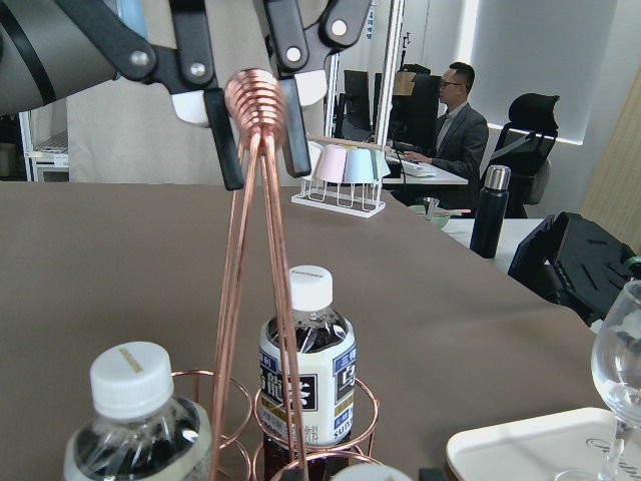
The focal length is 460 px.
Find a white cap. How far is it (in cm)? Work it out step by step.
Position in the image: (132, 383)
Edges: (125, 344), (137, 416)
Apparent size = sqrt((137 - 125)**2 + (416 - 344)**2) = 73 px
Actual size ~ 3.1 cm
Depth = focal length * actual size / apparent size = 460 * 3.1 / 73 = 19.5 cm
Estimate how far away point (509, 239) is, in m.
1.414
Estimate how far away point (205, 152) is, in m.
1.921
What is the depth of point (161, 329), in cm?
61.1
